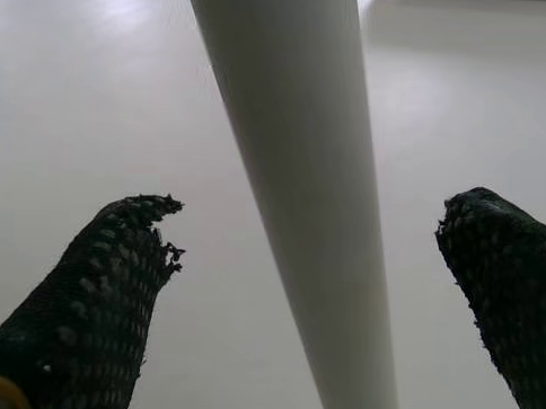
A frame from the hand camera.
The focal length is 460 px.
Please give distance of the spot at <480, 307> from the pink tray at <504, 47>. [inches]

Not visible.

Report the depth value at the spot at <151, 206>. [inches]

3.5 inches.

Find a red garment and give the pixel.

Not in the image.

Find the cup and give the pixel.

Not in view.

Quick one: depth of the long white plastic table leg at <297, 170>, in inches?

2.8 inches.

